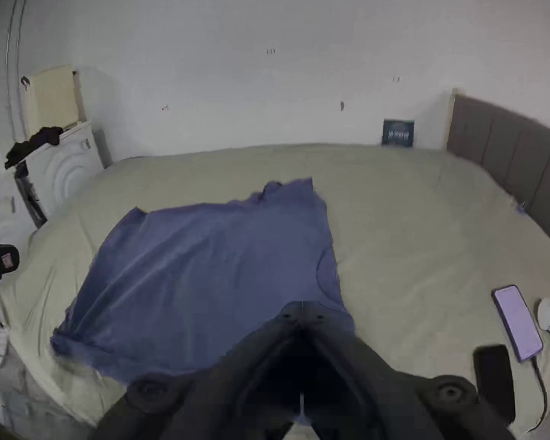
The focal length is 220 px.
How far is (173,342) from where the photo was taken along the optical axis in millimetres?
292

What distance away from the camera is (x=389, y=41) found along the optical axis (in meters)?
0.672

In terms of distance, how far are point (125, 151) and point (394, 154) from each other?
163.2 centimetres

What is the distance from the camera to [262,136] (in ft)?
3.510

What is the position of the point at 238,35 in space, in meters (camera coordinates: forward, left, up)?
(0.773, 0.208, 0.867)

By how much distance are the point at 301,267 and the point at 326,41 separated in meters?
0.980

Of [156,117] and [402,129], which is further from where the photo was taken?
[156,117]

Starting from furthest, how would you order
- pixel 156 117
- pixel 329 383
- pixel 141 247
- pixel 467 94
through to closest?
pixel 156 117
pixel 467 94
pixel 141 247
pixel 329 383

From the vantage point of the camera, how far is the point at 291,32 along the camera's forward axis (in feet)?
2.420

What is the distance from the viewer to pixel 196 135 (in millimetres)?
1112

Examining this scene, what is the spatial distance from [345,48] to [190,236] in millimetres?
1002

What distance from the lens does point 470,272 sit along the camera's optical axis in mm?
303

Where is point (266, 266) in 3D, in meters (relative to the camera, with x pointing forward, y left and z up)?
(0.410, 0.017, -0.090)

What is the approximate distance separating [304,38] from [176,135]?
2.834 feet

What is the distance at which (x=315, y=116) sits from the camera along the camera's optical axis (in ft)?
3.183

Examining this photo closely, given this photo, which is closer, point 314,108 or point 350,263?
point 350,263

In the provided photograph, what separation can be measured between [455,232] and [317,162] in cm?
53.7

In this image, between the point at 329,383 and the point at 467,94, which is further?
the point at 467,94

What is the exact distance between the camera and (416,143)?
94.4 cm

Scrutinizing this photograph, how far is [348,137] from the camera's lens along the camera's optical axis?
1.006m

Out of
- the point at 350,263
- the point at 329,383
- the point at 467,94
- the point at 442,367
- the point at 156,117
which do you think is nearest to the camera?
the point at 329,383

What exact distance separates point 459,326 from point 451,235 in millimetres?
235

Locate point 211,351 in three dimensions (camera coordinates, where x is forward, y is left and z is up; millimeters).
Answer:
(284, 101, -197)
